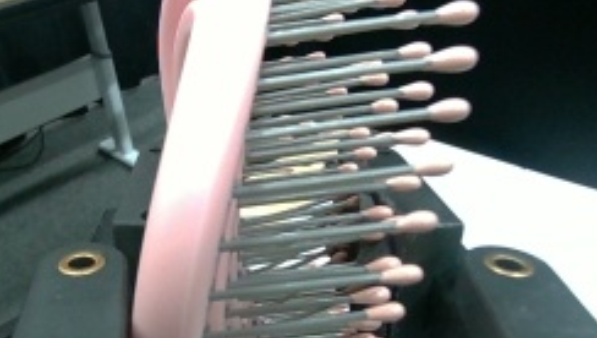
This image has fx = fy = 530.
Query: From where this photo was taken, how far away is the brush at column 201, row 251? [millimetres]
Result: The brush at column 201, row 251 lies at roughly 66 millimetres from the camera.
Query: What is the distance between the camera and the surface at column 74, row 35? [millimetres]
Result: The surface at column 74, row 35 has a depth from the camera of 1887 millimetres.
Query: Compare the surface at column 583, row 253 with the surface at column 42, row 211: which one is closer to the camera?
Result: Of the surface at column 583, row 253 and the surface at column 42, row 211, the shallower in depth is the surface at column 583, row 253.
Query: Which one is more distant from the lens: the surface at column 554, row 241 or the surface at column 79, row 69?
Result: Given the surface at column 554, row 241 and the surface at column 79, row 69, the farther one from the lens is the surface at column 79, row 69.
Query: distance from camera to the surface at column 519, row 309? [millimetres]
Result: Seen from the camera, the surface at column 519, row 309 lies at a depth of 72 millimetres.
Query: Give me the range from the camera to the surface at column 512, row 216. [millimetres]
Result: The distance between the lens and the surface at column 512, row 216 is 473 millimetres.
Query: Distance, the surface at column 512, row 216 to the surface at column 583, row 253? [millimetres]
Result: The surface at column 512, row 216 and the surface at column 583, row 253 are 60 millimetres apart.
